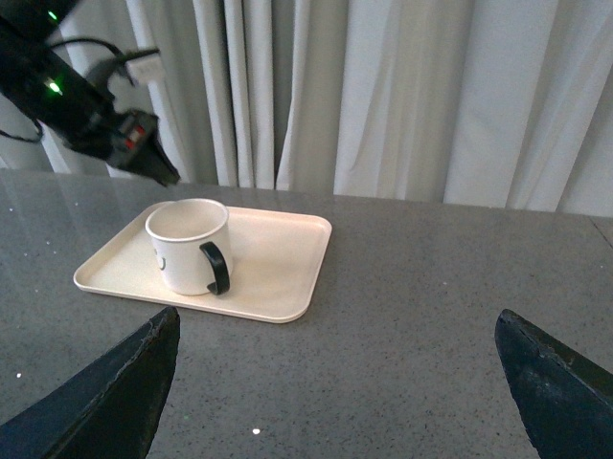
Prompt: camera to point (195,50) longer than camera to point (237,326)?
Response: Yes.

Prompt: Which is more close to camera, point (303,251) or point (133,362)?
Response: Point (133,362).

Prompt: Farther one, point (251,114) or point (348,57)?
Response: Point (251,114).

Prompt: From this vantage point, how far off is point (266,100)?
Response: 24.2 in.

